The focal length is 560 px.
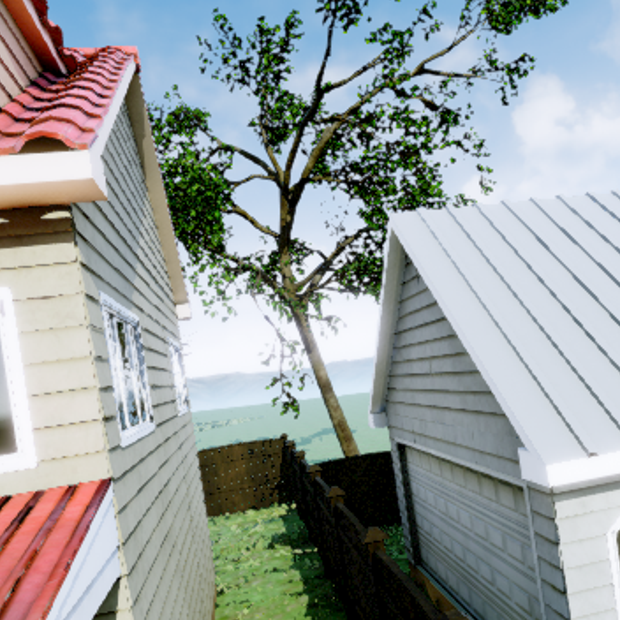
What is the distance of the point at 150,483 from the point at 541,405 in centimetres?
418

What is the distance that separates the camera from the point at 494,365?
5853 mm

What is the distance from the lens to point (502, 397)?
549cm

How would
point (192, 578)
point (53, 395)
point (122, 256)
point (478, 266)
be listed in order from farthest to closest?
point (192, 578), point (478, 266), point (122, 256), point (53, 395)

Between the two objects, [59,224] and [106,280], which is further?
[106,280]

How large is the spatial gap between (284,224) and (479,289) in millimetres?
14546

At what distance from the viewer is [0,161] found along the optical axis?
4.16 metres

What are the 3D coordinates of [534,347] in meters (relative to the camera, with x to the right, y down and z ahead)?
(2.49, 0.45, 6.07)

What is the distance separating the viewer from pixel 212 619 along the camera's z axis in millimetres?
10079

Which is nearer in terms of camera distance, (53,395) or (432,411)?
(53,395)

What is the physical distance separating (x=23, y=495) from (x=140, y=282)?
12.8ft

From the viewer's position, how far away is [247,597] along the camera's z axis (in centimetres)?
1128

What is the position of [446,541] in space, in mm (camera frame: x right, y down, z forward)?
(2267, 3851, 8796)

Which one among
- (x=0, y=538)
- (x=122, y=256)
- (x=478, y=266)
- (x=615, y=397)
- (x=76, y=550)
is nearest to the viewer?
(x=76, y=550)

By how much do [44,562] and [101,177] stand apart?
281 cm

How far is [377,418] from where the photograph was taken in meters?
11.2

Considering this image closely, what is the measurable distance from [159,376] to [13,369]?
3.75 m

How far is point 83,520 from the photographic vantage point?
3.66 meters

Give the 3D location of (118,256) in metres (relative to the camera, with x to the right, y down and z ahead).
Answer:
(-2.09, -0.54, 6.49)

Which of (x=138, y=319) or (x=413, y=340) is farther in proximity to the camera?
(x=413, y=340)

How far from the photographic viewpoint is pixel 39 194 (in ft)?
14.5

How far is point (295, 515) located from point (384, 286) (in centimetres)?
1107

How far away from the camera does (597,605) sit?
5148mm
